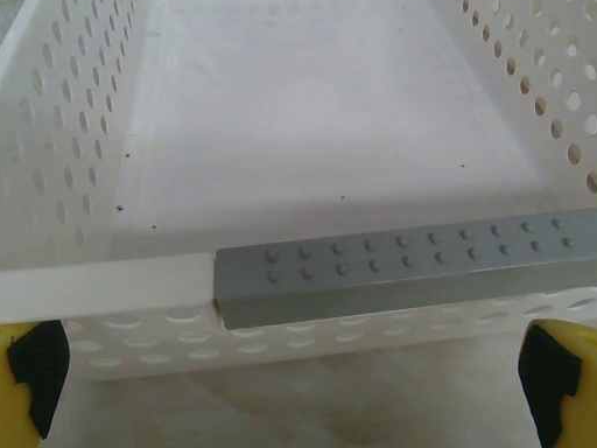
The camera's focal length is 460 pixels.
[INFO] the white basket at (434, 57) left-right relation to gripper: right
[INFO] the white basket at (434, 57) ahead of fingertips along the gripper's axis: 195 mm
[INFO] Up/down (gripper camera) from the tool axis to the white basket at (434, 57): up
